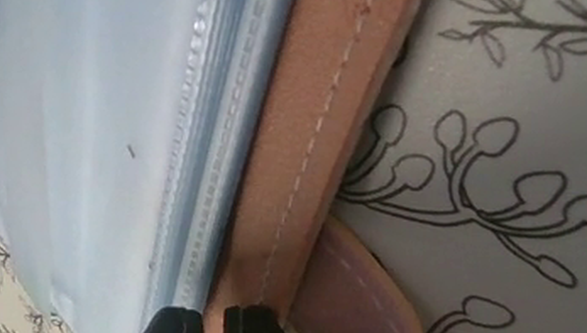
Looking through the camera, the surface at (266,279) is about 9cm away.
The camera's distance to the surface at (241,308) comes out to 10cm.
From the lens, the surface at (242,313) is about 9cm away.
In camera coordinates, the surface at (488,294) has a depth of 7cm.
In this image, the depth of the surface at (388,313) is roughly 8cm.
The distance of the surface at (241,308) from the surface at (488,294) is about 3cm.
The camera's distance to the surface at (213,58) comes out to 7cm.
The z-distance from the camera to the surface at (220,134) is 8cm.
